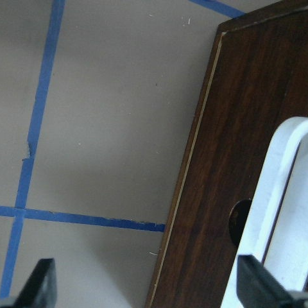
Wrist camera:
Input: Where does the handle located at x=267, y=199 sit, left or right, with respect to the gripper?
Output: My answer: right.
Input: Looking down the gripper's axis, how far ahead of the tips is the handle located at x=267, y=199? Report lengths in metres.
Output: Close to 0.006 m.
